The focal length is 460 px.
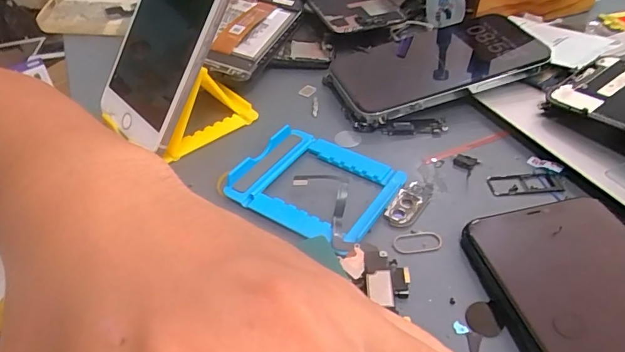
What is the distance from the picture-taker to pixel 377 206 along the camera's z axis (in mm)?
249

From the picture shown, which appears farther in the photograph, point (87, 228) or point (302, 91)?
point (302, 91)

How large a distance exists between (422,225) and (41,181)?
0.173 m

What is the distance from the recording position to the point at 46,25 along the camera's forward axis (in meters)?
0.408

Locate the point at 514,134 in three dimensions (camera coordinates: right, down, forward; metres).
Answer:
(0.126, -0.026, 0.288)

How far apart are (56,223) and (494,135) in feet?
0.827

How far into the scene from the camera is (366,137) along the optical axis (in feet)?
0.981

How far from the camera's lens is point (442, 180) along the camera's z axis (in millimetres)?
268

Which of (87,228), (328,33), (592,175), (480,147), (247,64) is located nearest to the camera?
(87,228)

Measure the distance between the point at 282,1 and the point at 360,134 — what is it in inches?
6.59

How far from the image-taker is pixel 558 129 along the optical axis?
0.285m

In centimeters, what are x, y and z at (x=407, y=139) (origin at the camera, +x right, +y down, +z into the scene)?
(6.0, -2.3, 29.4)

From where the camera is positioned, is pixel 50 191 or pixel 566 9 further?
pixel 566 9

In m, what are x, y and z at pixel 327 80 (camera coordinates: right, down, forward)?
(0.012, -0.072, 0.348)

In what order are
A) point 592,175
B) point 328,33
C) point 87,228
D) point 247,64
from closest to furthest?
point 87,228 → point 592,175 → point 247,64 → point 328,33

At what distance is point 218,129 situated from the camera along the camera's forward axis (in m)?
0.312

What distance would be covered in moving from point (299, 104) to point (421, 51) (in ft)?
0.914

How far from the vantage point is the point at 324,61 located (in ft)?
1.177

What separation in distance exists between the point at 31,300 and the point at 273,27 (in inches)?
11.69

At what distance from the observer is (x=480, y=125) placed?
0.988 ft

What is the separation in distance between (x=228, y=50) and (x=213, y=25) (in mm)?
99

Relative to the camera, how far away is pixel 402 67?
0.572 metres

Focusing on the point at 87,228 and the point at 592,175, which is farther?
the point at 592,175
